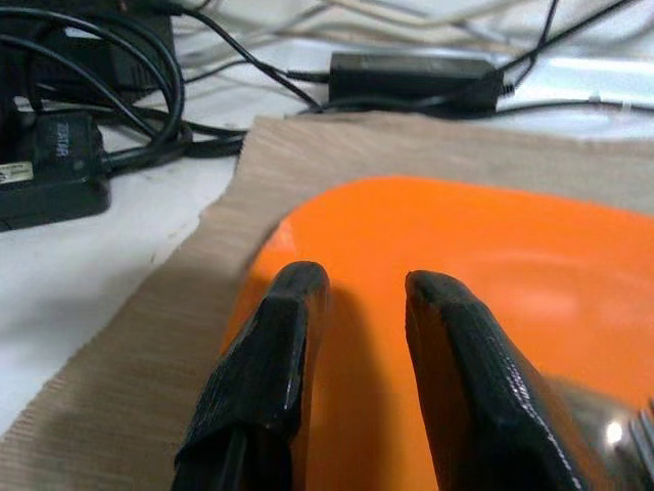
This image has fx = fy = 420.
For this image, determine the depth of pixel (616, 153). Measure in m. Reply in plain English.
It's 0.27 meters away.

Between pixel (306, 284) and pixel (186, 316), how far is it, in m? Reply in plain English.
0.07 meters or so.

How far away from the viewer does pixel (146, 209) sit, in m? Reply in plain English.
0.21 meters, roughly.

Give the 3D distance separating pixel (616, 153) and pixel (167, 215). Measure in m. Reply in plain English.
Around 0.28 meters, point to point.

how far is it pixel (203, 85) to pixel (146, 209)
Measure in m. Reply in plain English.
They're about 0.18 meters apart.

Farther one, pixel (82, 21) or pixel (203, 85)? Reply in plain English.
Pixel (203, 85), it's more distant.

What's the depth to pixel (186, 316), in m? Reply in plain English.
Estimated at 0.14 meters.

how far away is pixel (167, 215) from the camera in this shot
Measure in m. Reply in plain English.
Estimated at 0.20 meters.

